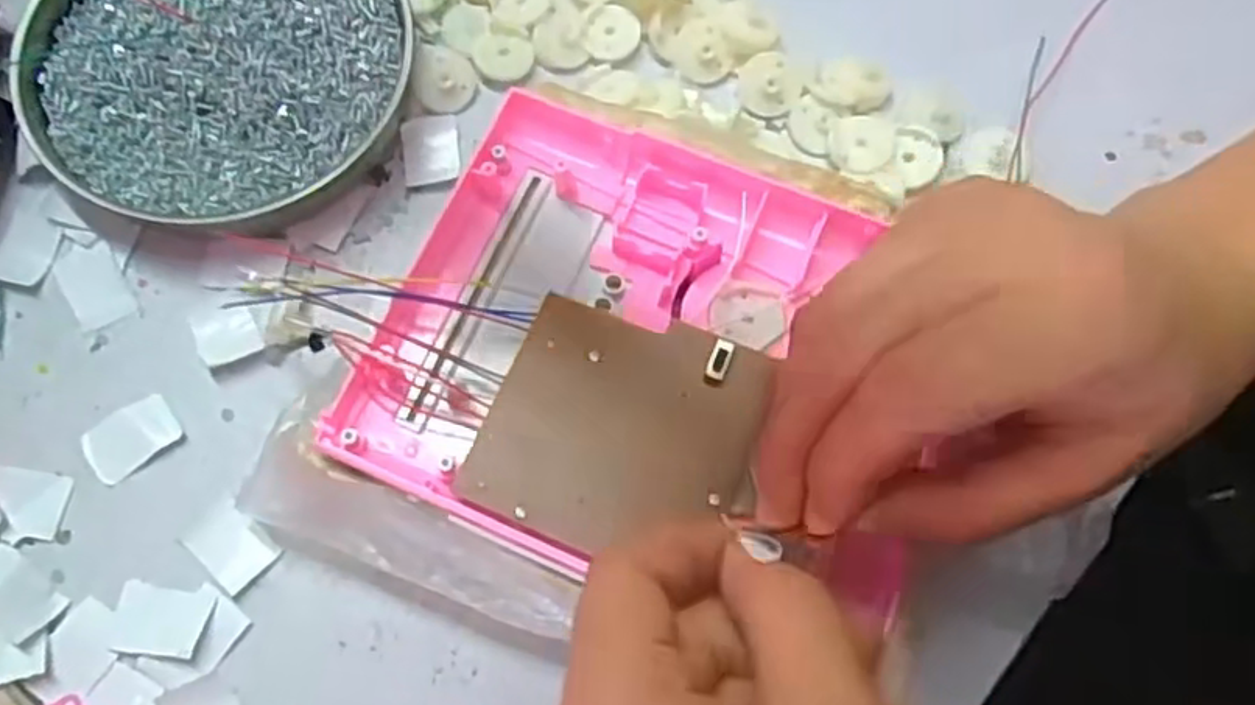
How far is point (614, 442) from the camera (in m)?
0.266
